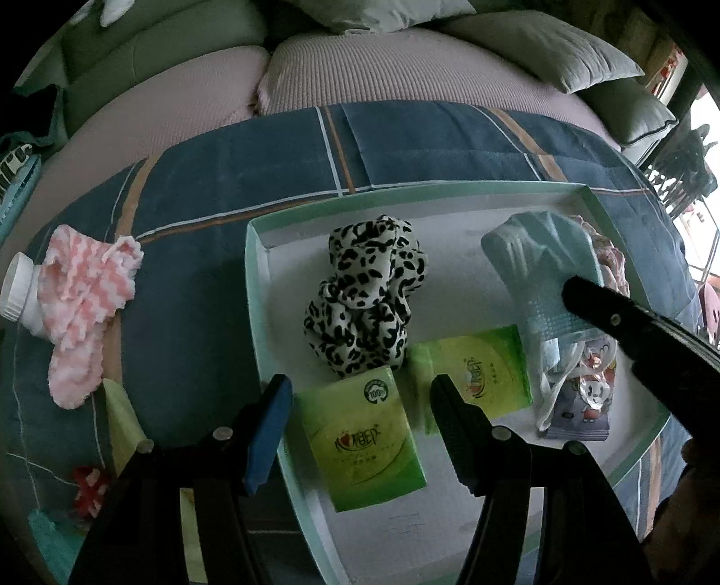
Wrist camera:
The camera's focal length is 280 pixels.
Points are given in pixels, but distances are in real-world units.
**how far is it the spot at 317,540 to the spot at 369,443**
6.2cm

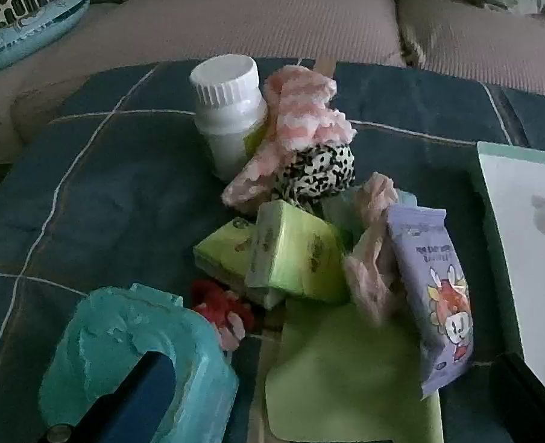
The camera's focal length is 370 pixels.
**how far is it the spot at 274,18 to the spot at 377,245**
53.3cm

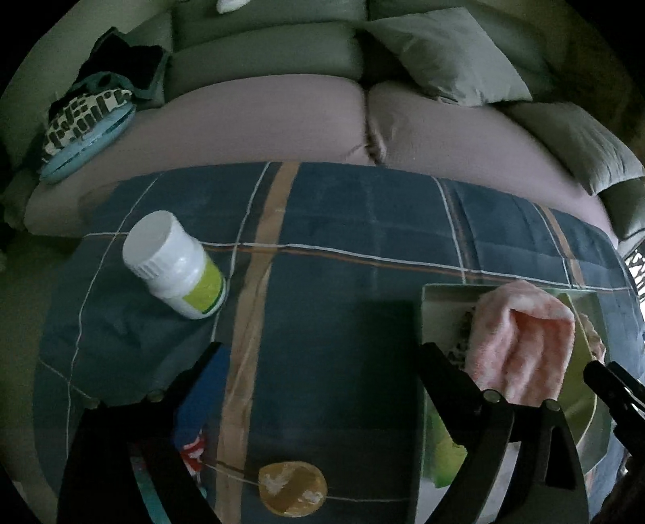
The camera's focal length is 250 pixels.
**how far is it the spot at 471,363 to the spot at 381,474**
10.8cm

